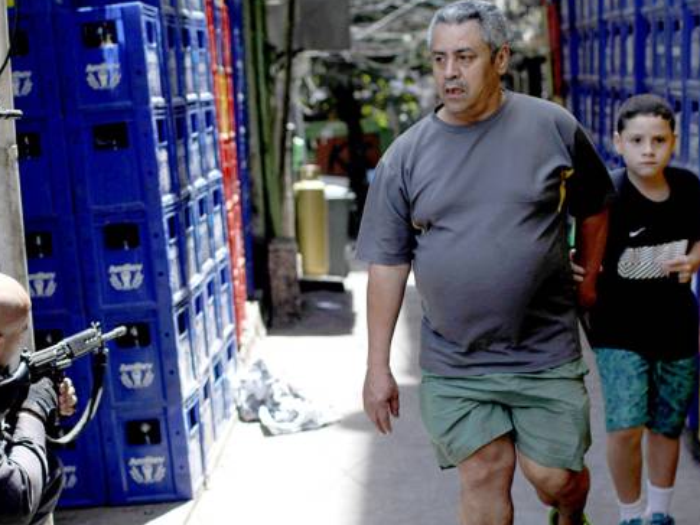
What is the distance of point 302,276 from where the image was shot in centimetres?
1404

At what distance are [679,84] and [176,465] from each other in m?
3.39

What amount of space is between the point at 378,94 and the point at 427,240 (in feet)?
62.9

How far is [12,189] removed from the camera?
4.87 metres

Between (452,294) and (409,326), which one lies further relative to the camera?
(409,326)

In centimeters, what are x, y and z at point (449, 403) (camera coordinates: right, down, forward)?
(35, 50, 464)

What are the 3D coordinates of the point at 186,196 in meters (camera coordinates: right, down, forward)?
(-0.87, -0.35, 7.00)

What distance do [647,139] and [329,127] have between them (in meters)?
18.7

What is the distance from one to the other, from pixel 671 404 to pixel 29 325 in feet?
8.45

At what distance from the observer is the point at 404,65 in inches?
921

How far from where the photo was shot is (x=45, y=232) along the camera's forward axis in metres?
6.34

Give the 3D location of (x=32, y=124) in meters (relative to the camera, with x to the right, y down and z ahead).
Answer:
(-1.53, -0.67, 6.26)

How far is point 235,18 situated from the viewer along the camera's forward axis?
1165 centimetres

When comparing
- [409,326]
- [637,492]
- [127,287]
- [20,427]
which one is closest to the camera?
[20,427]

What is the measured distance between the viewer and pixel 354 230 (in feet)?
64.4

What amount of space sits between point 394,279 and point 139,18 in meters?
2.25

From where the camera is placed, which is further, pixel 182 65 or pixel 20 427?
pixel 182 65

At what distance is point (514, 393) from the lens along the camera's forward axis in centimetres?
456

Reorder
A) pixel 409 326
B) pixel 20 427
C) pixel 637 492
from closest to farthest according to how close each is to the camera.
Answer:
pixel 20 427 < pixel 637 492 < pixel 409 326

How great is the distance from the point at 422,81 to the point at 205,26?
1561cm

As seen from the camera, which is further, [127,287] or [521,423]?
[127,287]

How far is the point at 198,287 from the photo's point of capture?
7.19m

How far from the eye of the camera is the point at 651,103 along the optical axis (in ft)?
17.3
